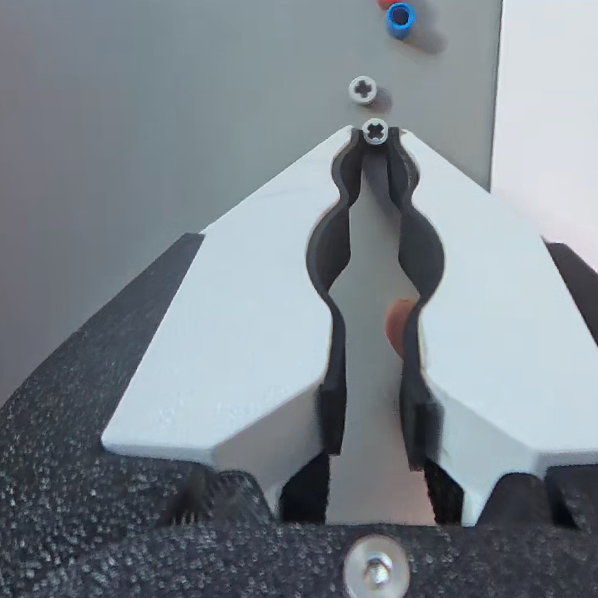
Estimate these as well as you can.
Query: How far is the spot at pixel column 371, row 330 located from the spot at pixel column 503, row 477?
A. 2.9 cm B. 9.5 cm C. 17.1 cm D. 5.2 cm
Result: B.
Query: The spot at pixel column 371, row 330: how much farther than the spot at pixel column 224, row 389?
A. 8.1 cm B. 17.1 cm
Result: A.
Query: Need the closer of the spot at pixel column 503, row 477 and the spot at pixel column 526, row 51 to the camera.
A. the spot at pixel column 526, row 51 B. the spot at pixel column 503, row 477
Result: B.
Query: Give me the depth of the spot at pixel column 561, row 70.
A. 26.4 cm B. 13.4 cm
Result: B.
